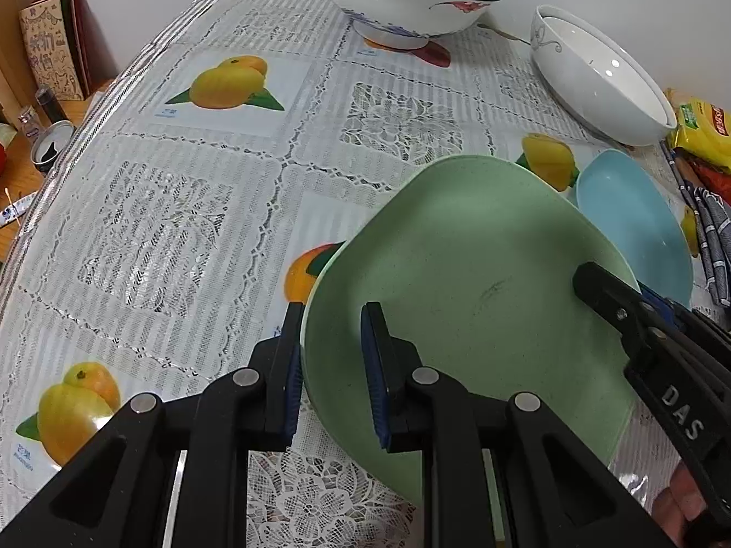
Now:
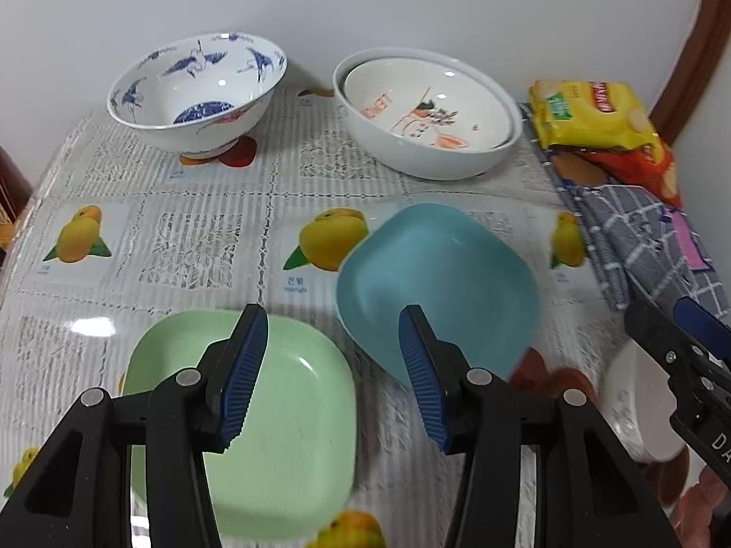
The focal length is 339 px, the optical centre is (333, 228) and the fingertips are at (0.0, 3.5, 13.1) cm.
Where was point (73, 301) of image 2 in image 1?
[224, 149]
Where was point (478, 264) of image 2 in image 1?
[660, 225]
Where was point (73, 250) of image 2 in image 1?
[219, 97]
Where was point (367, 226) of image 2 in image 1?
[573, 157]
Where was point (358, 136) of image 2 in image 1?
[560, 75]
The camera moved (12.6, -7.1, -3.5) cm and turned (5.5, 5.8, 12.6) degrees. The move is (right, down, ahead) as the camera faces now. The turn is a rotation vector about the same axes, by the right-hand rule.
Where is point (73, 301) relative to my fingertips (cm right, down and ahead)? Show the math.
Same point in image 1: (224, 149)
Lens distortion: too large to triangulate
Depth ≈ 22.0 cm
Right of the camera ≈ -22.0 cm
Down from the camera ≈ 6.2 cm
Offset = (right, down, depth) − fingertips = (-22.0, 6.2, 22.0) − (0.0, 3.5, 13.1) = (-22.0, 2.7, 8.9) cm
Between the fingers? no
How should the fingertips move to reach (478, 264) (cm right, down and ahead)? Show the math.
Same point in image 1: (660, 225)
Lens distortion: too large to triangulate
Depth ≈ 25.5 cm
Right of the camera ≈ 11.8 cm
Down from the camera ≈ 3.0 cm
Offset = (right, down, depth) − fingertips = (11.8, 3.0, 25.5) − (0.0, 3.5, 13.1) = (11.8, -0.5, 12.4) cm
Between the fingers? no
